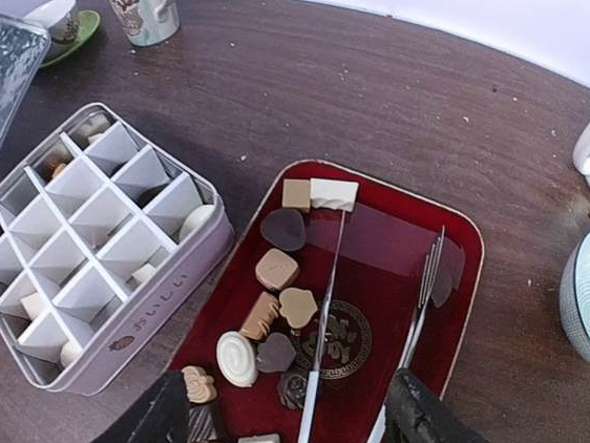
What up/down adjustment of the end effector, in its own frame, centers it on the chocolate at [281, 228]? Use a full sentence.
The up/down offset of the chocolate at [281, 228] from the tool axis, in the gripper's own frame, is 3.3 centimeters down.
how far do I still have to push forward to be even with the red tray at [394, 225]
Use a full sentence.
Projected onto the approach axis, the distance from the fingertips to the red tray at [394, 225] comes to 17.4 centimeters.
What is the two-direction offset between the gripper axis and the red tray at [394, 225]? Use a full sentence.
In gripper coordinates, pointing the fingers straight at the red tray at [394, 225] calls for a shift of 8.7 centimeters to the right and 3.9 centimeters down.
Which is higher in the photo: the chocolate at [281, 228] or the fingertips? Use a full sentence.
In the photo, the chocolate at [281, 228] appears higher than the fingertips.
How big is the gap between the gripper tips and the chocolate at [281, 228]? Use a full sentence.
The chocolate at [281, 228] sits 16.3 centimeters from the gripper's fingertips.
